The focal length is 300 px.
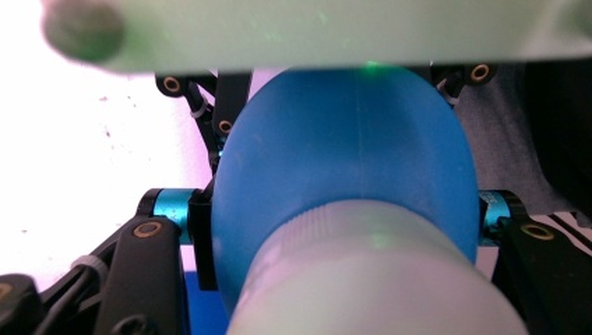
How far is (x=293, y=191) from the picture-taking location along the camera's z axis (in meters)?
0.073

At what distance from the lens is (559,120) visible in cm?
29.1

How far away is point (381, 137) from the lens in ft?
0.232

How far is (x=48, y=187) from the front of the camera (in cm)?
29.6

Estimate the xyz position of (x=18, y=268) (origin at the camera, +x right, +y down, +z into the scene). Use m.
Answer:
(-0.298, 0.109, 0.324)

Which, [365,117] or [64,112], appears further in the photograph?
[64,112]

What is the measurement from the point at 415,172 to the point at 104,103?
288 mm

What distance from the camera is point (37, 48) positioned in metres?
0.256

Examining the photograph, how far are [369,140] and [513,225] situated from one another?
0.051m

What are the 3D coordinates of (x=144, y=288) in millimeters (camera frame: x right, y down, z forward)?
(-32, 25, 63)

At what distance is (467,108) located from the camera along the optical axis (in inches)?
13.87

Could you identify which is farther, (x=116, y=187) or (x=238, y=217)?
(x=116, y=187)

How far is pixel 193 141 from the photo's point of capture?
27.8cm

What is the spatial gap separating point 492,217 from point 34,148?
0.364m

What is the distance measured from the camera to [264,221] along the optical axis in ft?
0.246

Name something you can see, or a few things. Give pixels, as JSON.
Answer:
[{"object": "pale ribbed collar", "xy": [377, 278]}]

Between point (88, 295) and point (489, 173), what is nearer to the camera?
point (88, 295)
